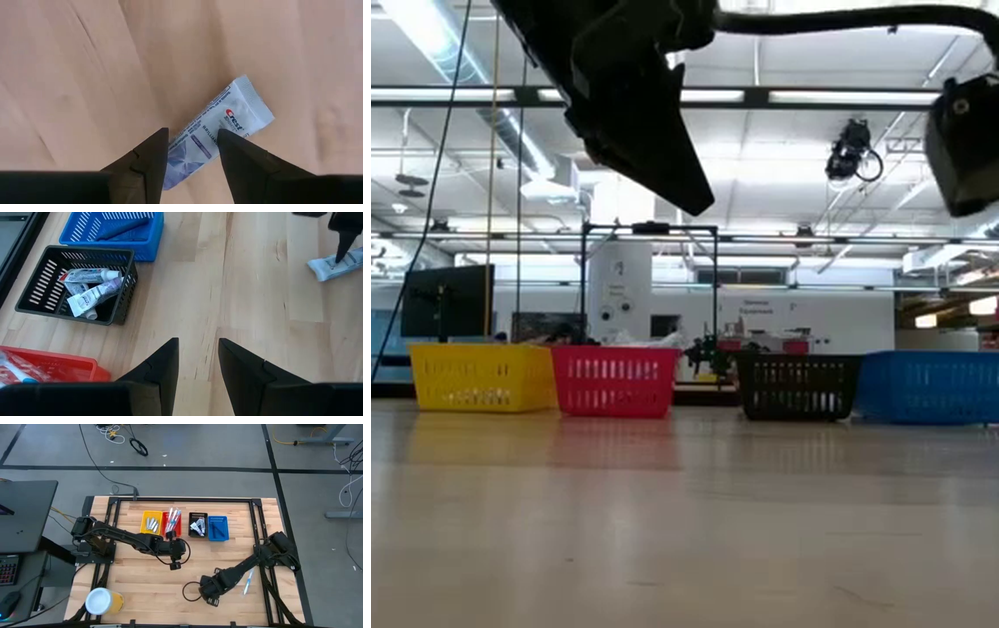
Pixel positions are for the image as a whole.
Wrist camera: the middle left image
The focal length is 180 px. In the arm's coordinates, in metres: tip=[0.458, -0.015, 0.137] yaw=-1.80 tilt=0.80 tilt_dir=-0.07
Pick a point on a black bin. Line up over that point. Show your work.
Black bin: pixel (76, 284)
Where the gripper would land: (209, 376)
Offset right in the picture ≈ -0.200 m
Offset up in the picture ≈ 0.143 m
Picture right, in the arm's axes = (cos(yaw), sin(yaw)) = (cos(-1.80), sin(-1.80)) = (-0.227, -0.974)
Picture up, in the arm's axes = (-sin(yaw), cos(yaw)) = (0.974, -0.227)
Move = offset right × picture right + offset up × picture up = -0.200 × (-0.227, -0.974) + 0.143 × (0.974, -0.227) = (0.185, 0.162) m
New position = tip + move = (0.458, -0.015) + (0.185, 0.162) = (0.643, 0.147) m
Distance to move = √(0.185² + 0.162²) = 0.246 m
Lined up before the move (within 0.02 m)? 0.246 ≥ 0.02, so no
